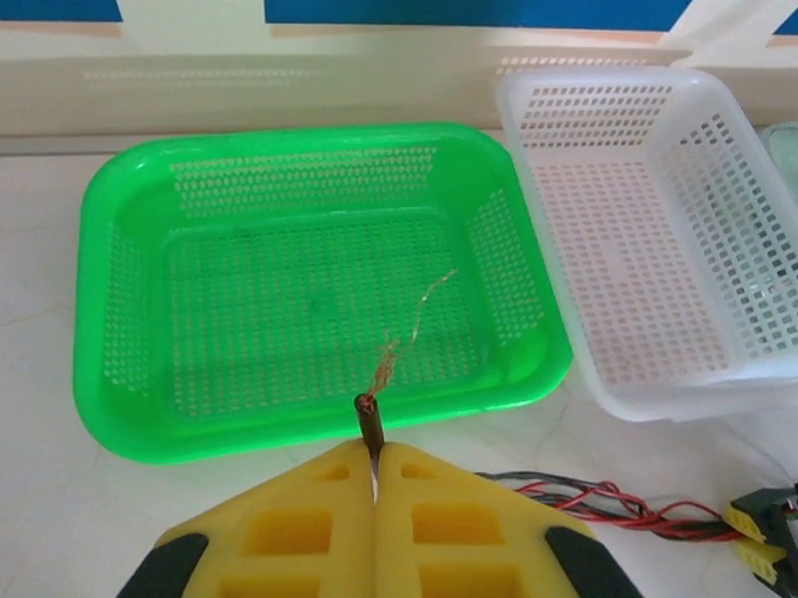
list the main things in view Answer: green basket, white basket, dark piece with frayed copper strands, red and black wires, yellow gripper fingers
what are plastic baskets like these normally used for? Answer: holding or sorting small items
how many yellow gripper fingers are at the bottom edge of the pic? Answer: two
What is the longest measurement of the green basket near column 105, row 286? Round it. Answer: Roughly 37 cm.
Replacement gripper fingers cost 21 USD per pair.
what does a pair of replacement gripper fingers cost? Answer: A pair costs 21 USD.
i need the depth for the green basket near column 105, row 286
Round it. Answer: Roughly 41 cm.
